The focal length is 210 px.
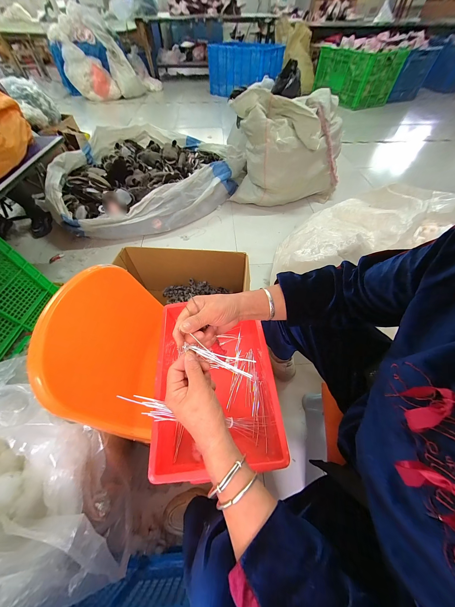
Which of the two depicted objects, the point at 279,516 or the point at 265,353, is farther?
the point at 265,353

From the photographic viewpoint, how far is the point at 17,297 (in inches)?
33.28

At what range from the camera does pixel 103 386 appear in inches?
14.87

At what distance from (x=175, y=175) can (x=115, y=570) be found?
1.543 meters

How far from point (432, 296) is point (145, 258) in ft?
2.961

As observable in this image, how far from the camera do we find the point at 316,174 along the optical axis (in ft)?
4.425

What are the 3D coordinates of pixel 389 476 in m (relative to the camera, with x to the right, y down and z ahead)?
(0.200, 0.213, 0.253)

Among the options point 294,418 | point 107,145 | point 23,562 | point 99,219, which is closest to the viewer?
point 23,562

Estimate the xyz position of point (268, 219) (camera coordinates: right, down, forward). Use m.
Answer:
(0.282, -0.574, 1.412)

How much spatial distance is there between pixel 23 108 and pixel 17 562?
7.812ft

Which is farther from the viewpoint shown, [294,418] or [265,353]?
[294,418]

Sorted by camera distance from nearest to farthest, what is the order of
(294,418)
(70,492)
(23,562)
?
1. (23,562)
2. (70,492)
3. (294,418)

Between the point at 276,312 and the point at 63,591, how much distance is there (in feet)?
1.852

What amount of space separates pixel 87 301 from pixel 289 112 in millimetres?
1364

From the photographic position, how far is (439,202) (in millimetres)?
926

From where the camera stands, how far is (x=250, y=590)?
198 millimetres

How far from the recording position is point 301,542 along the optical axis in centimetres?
22.7

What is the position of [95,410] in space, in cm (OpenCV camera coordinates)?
(-22.5, 18.3, 35.1)

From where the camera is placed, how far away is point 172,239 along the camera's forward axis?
4.243ft

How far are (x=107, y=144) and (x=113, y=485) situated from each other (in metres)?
2.083

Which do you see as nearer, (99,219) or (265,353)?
(265,353)

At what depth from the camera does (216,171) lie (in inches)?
54.25

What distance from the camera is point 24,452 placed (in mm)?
449
